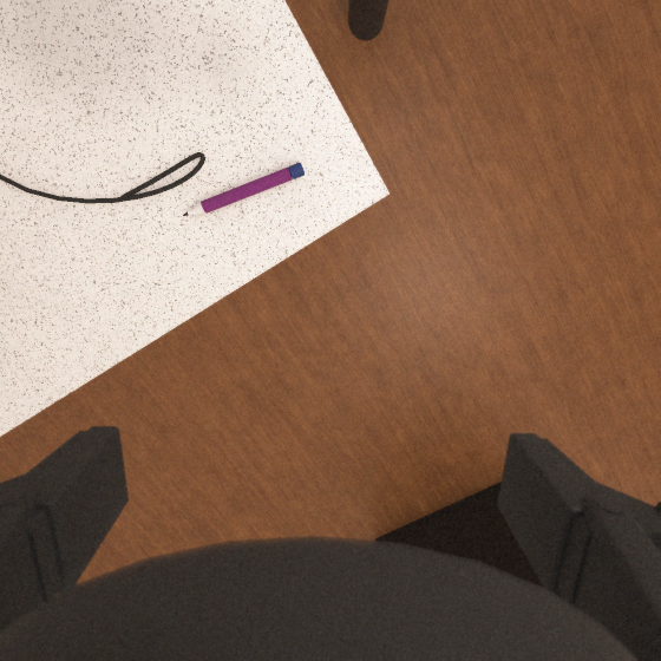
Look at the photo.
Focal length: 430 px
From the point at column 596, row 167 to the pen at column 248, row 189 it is 1201 millimetres.
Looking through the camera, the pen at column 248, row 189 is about 342 millimetres away.
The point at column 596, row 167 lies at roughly 1175 millimetres from the camera.
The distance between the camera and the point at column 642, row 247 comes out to 1239 millimetres.
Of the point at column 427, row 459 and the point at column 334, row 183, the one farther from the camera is the point at column 427, row 459.
